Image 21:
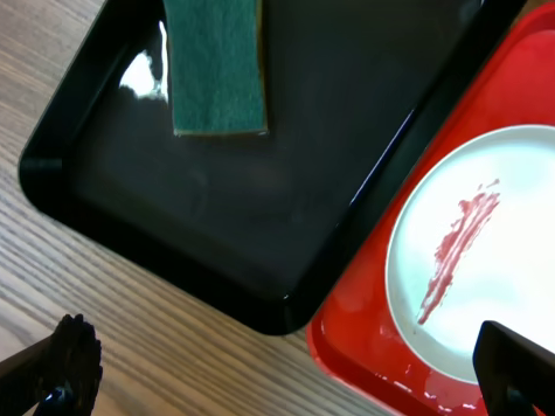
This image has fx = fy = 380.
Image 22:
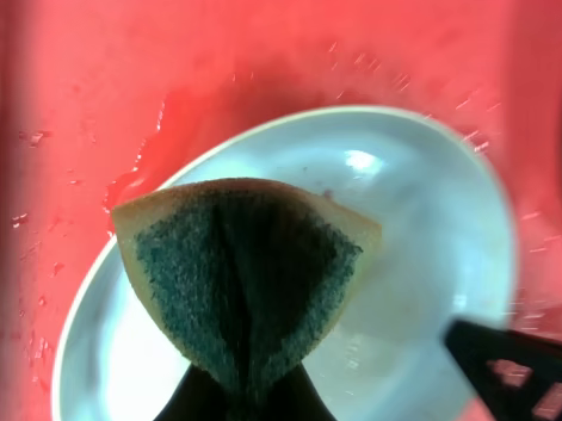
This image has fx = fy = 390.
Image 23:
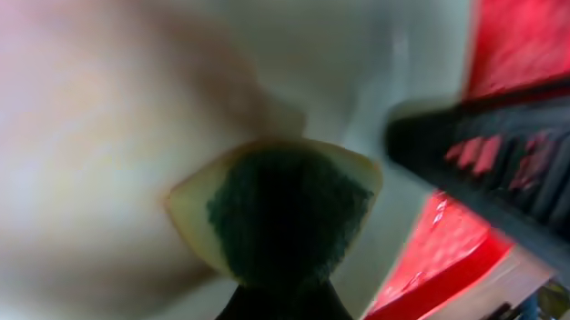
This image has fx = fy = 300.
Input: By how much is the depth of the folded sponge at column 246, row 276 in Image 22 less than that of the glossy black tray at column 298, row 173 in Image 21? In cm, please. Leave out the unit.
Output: 17.7
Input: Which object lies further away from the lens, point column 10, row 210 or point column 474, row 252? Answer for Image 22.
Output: point column 474, row 252
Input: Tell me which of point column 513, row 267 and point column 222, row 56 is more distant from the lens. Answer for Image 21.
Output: point column 513, row 267
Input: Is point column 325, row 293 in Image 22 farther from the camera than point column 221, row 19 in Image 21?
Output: no
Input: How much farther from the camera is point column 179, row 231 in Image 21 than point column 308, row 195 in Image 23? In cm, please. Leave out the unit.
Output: 18.0
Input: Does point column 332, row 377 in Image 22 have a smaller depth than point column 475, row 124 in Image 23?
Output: no
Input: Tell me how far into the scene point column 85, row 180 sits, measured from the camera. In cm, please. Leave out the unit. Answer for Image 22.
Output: 12.2
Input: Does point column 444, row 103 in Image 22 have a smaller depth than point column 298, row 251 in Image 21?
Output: yes
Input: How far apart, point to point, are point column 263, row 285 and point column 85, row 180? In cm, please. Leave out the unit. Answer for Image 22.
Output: 8.1
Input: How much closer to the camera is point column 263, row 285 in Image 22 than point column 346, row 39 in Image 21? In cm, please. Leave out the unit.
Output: 16.6
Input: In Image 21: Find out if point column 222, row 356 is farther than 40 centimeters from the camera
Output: no
